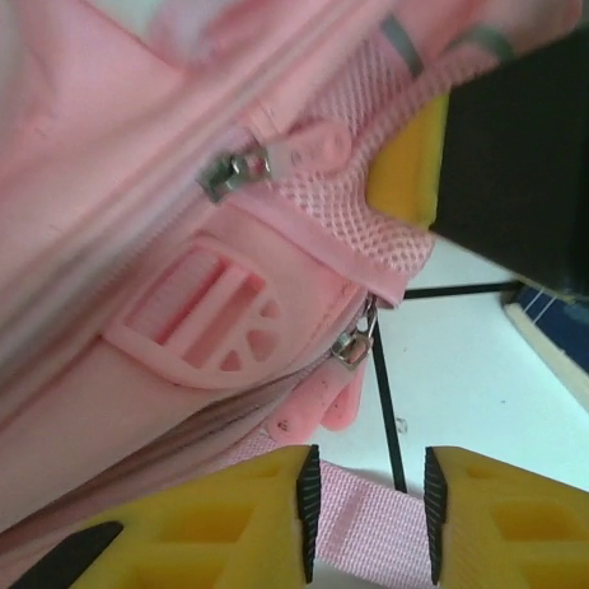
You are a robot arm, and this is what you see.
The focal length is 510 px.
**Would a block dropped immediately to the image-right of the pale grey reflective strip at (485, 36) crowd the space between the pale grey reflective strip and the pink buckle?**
no

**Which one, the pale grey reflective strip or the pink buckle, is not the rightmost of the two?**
the pink buckle

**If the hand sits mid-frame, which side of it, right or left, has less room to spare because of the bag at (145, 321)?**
left

